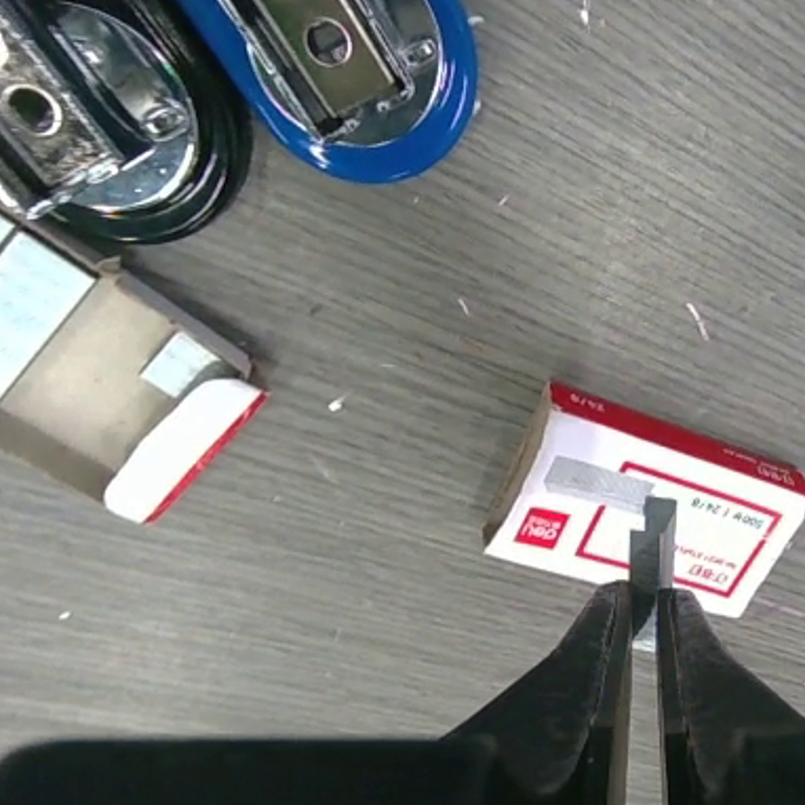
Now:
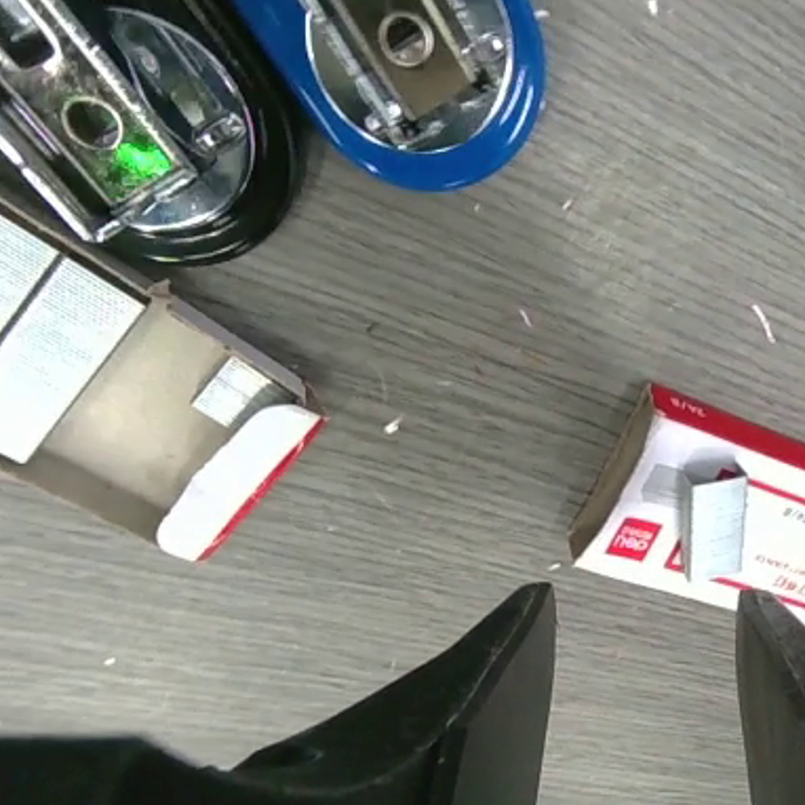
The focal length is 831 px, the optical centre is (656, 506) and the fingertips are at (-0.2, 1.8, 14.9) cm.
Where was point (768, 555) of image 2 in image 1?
[681, 544]
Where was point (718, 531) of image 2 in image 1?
[627, 522]
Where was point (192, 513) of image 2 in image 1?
[138, 477]
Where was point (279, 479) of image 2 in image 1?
[225, 449]
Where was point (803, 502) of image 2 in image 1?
[713, 493]
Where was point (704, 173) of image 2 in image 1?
[637, 175]
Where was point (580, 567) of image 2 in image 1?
[490, 554]
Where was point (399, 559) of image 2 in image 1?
[343, 532]
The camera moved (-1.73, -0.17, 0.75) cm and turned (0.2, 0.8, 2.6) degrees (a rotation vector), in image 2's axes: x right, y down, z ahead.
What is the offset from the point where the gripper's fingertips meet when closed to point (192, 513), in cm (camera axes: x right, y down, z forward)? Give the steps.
Match in image 1: (138, 477)
Lens distortion: small
With the camera's turn undone = (138, 477) rotated by (-0.2, -0.8, -2.6) degrees = (121, 504)
Shift in x = 121 - 192 = -71 px
Pixels from centre = 121 - 656 = -535 px
Depth = (focal length * move right - pixels from centre * move ahead) / shift = (831 * (-1.73) - (-535) * 0.75) / (-71) = (-1437.63 - (-401.25)) / (-71) = -1036.38 / (-71) = 14.6 cm
Right of the camera = (x - centre x) * depth / focal length = (192 - 656) * 14.6 / 831 = -8.2 cm
Down from the camera = (y - centre y) * depth / focal length = (513 - 506) * 14.6 / 831 = 0.1 cm
From the fingertips = (right, down, depth) - fingertips = (-8.2, 0.1, 14.6) - (-0.2, 1.8, 14.9) = (-8.0, -1.7, -0.3) cm
If I closed now, would that point be between the fingertips? no
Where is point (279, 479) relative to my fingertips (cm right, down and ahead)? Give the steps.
Match in image 1: (225, 449)
Lens distortion: small
With the camera's turn undone = (225, 449) rotated by (-0.2, -0.8, -2.6) degrees = (208, 472)
Shift in x = 208 - 279 = -71 px
Pixels from centre = 208 - 656 = -448 px
Depth = (focal length * move right - pixels from centre * move ahead) / shift = (831 * (-1.73) - (-448) * 0.75) / (-71) = (-1437.63 - (-336)) / (-71) = -1101.63 / (-71) = 15.5 cm
Right of the camera = (x - centre x) * depth / focal length = (279 - 656) * 15.5 / 831 = -7.0 cm
Down from the camera = (y - centre y) * depth / focal length = (479 - 506) * 15.5 / 831 = -0.5 cm
From the fingertips = (right, down, depth) - fingertips = (-7.0, -0.5, 15.5) - (-0.2, 1.8, 14.9) = (-6.8, -2.3, 0.6) cm
If I closed now, would that point be between the fingertips? no
